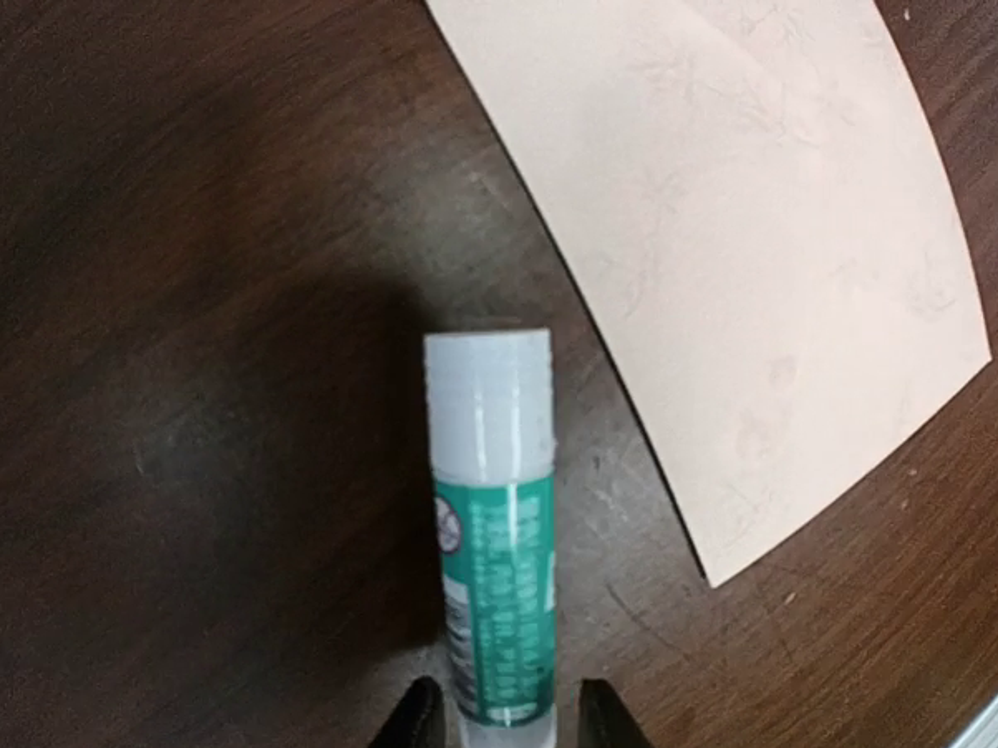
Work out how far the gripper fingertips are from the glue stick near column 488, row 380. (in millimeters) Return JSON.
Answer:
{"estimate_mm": 62}
